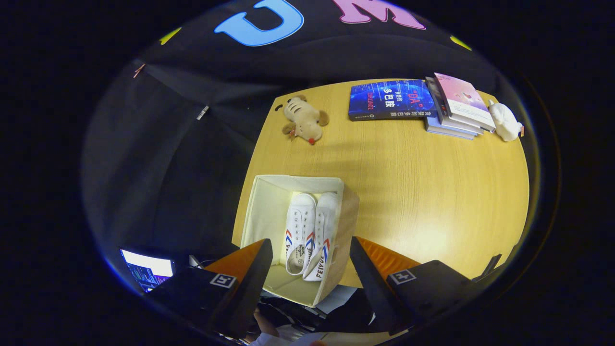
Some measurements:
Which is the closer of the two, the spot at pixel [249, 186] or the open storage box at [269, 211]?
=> the open storage box at [269, 211]
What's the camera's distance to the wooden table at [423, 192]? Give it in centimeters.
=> around 31.8 cm
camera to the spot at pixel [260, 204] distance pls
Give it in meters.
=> around 0.353 m
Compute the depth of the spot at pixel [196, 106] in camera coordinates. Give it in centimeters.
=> around 71.7 cm
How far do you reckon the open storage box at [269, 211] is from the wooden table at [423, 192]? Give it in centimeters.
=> around 38.9 cm
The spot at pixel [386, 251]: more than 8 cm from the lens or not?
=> yep
